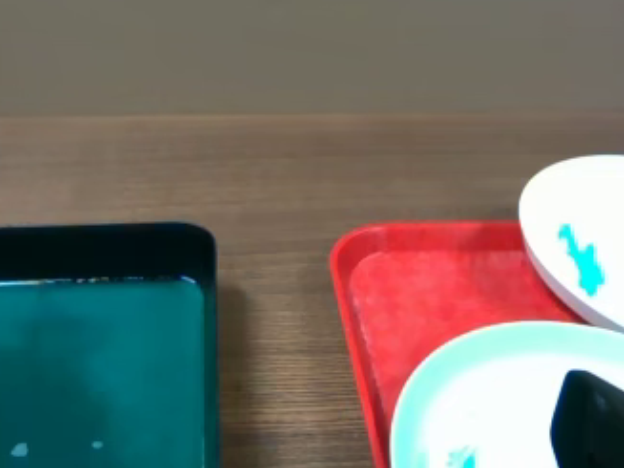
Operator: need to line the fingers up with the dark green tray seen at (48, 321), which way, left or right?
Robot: Pretty sure it's left.
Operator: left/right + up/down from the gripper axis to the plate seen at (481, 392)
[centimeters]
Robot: To line the gripper up with the plate seen at (481, 392) in its own frame, it should move 11.7 cm to the right and 15.5 cm down.
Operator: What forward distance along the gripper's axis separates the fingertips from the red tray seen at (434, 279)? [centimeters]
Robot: 25.3 cm in the pointing direction.
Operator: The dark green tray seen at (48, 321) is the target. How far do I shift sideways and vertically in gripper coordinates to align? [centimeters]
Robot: Move the gripper 11.4 cm to the left and 15.2 cm down.
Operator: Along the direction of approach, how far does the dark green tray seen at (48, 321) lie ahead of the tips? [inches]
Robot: 8.4 in ahead.
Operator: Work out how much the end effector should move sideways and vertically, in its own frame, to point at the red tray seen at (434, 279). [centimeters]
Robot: To center the red tray seen at (434, 279) on the tool axis, the gripper moves 11.7 cm to the right and 15.1 cm down.
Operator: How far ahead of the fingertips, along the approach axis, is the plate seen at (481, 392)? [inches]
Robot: 6.3 in in the pointing direction.
